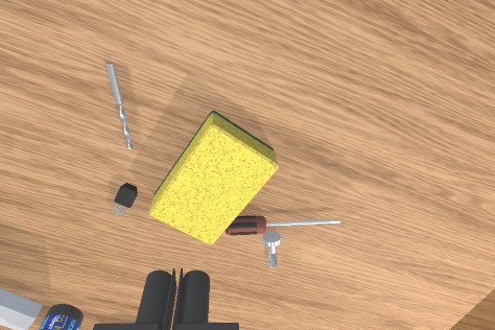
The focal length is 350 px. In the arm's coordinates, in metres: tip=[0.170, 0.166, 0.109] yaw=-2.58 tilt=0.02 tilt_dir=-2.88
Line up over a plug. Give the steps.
Plug: at (124, 198)
Where the gripper would land: (198, 121)
Error right in the image ≈ -0.070 m
Error up in the image ≈ -0.072 m
Image right, in the arm's axes = (cos(yaw), sin(yaw)) = (cos(-2.58), sin(-2.58)) = (-0.846, -0.533)
Image up, in the arm's axes = (-sin(yaw), cos(yaw)) = (0.533, -0.846)
Move = error right × image right + error up × image up = -0.070 × (-0.846, -0.533) + (-0.072) × (0.533, -0.846) = (0.021, 0.098) m
New position = tip + move = (0.170, 0.166) + (0.021, 0.098) = (0.191, 0.264) m
Distance to move = √(0.021² + 0.098²) = 0.100 m
Lined up already (within 0.02 m)? 0.100 ≥ 0.02, so no
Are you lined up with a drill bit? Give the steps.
Drill bit: at (119, 101)
Where the gripper would land: (198, 121)
Error right in the image ≈ -0.062 m
Error up in the image ≈ 0.019 m
Image right, in the arm's axes = (cos(yaw), sin(yaw)) = (cos(-2.58), sin(-2.58)) = (-0.846, -0.533)
Image up, in the arm's axes = (-sin(yaw), cos(yaw)) = (0.533, -0.846)
Move = error right × image right + error up × image up = -0.062 × (-0.846, -0.533) + 0.019 × (0.533, -0.846) = (0.063, 0.017) m
New position = tip + move = (0.170, 0.166) + (0.063, 0.017) = (0.233, 0.183) m
Distance to move = √(0.063² + 0.017²) = 0.065 m
Lined up (within 0.02 m)? 0.065 ≥ 0.02, so no
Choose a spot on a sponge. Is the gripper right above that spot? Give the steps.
Sponge: at (213, 179)
Where the gripper would land: (198, 121)
Error right in the image ≈ 0.014 m
Error up in the image ≈ -0.038 m
Image right, in the arm's axes = (cos(yaw), sin(yaw)) = (cos(-2.58), sin(-2.58)) = (-0.846, -0.533)
Image up, in the arm's axes = (-sin(yaw), cos(yaw)) = (0.533, -0.846)
Move = error right × image right + error up × image up = 0.014 × (-0.846, -0.533) + (-0.038) × (0.533, -0.846) = (-0.032, 0.025) m
New position = tip + move = (0.170, 0.166) + (-0.032, 0.025) = (0.138, 0.191) m
Distance to move = √((-0.032)² + 0.025²) = 0.041 m
Lined up (within 0.02 m)? 0.041 ≥ 0.02, so no
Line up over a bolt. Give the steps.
Bolt: at (272, 240)
Where the gripper would land: (198, 121)
Error right in the image ≈ 0.072 m
Error up in the image ≈ -0.122 m
Image right, in the arm's axes = (cos(yaw), sin(yaw)) = (cos(-2.58), sin(-2.58)) = (-0.846, -0.533)
Image up, in the arm's axes = (-sin(yaw), cos(yaw)) = (0.533, -0.846)
Move = error right × image right + error up × image up = 0.072 × (-0.846, -0.533) + (-0.122) × (0.533, -0.846) = (-0.126, 0.065) m
New position = tip + move = (0.170, 0.166) + (-0.126, 0.065) = (0.044, 0.231) m
Distance to move = √((-0.126)² + 0.065²) = 0.142 m
Lined up already (within 0.02 m)? 0.142 ≥ 0.02, so no
